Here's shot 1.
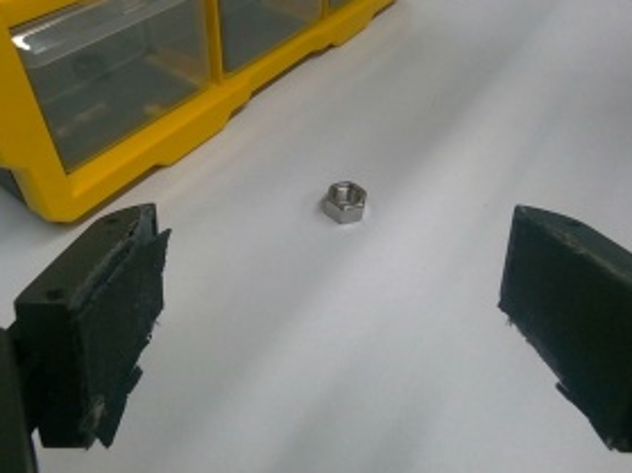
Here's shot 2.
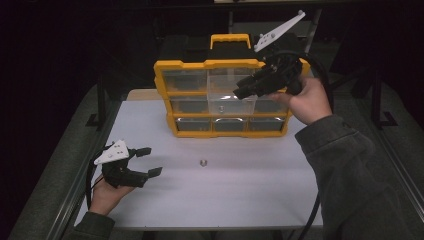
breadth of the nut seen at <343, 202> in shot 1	2 cm
